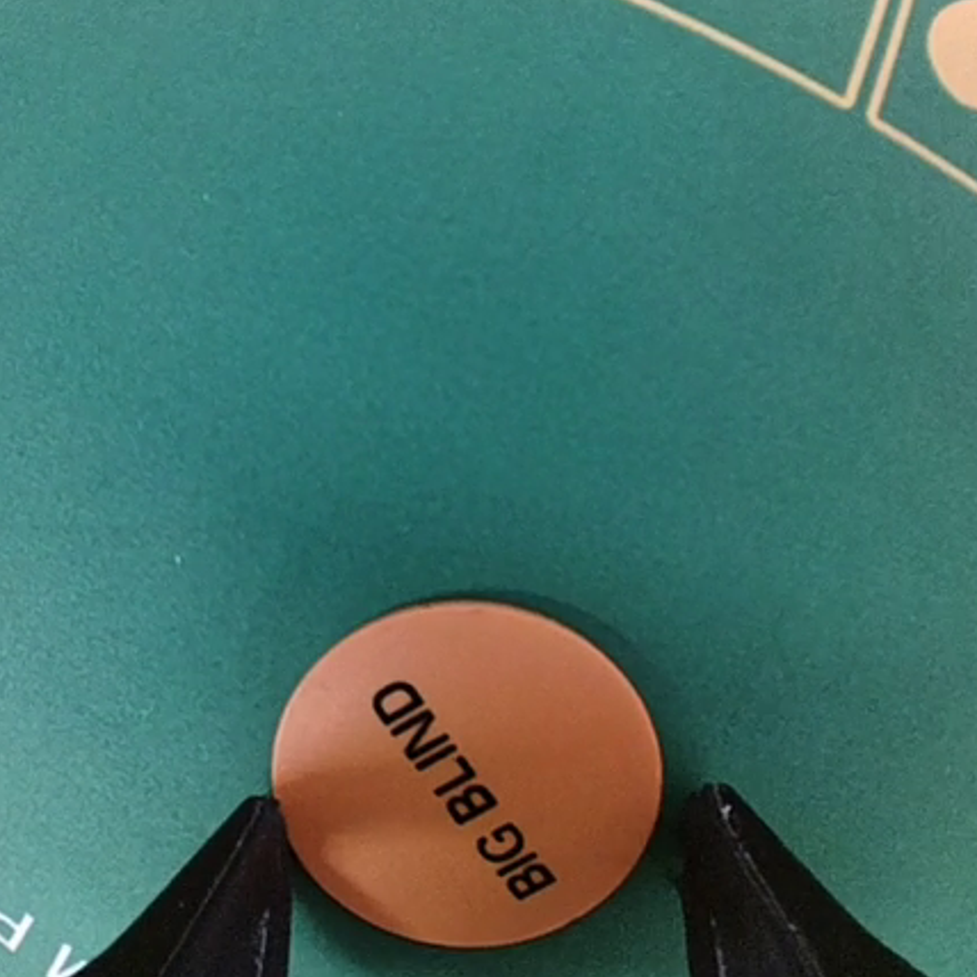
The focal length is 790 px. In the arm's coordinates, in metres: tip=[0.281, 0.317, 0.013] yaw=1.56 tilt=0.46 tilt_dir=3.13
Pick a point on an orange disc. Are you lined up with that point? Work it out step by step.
Orange disc: pixel (466, 761)
Where the gripper would land: (490, 836)
Error right in the image ≈ -0.002 m
Error up in the image ≈ 0.014 m
Image right, in the arm's axes = (cos(yaw), sin(yaw)) = (cos(1.56), sin(1.56)) = (0.011, 1.000)
Image up, in the arm's axes = (-sin(yaw), cos(yaw)) = (-1.000, 0.011)
Move = error right × image right + error up × image up = -0.002 × (0.011, 1.000) + 0.014 × (-1.000, 0.011) = (-0.014, -0.002) m
Goal = tip + move = (0.281, 0.317) + (-0.014, -0.002) = (0.267, 0.315) m
Length of the move = √((-0.014)² + (-0.002)²) = 0.014 m
Lined up (within 0.02 m)? 0.014 < 0.02, so yes
